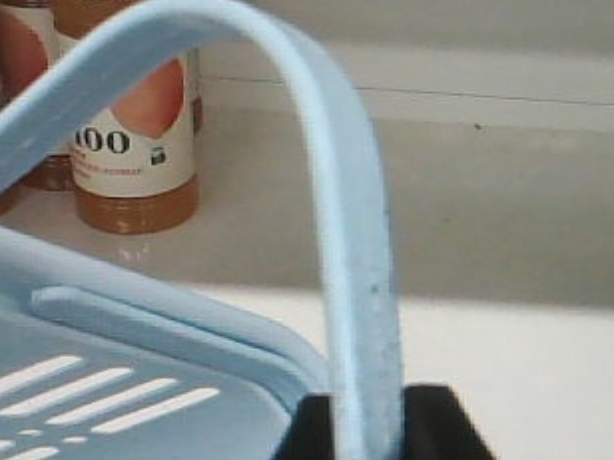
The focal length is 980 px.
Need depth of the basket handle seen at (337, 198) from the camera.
106 mm
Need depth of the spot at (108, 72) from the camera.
144 mm
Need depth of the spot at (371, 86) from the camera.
638 mm
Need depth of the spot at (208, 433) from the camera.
255 mm
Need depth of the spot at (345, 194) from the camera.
106 mm
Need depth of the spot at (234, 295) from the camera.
474 mm
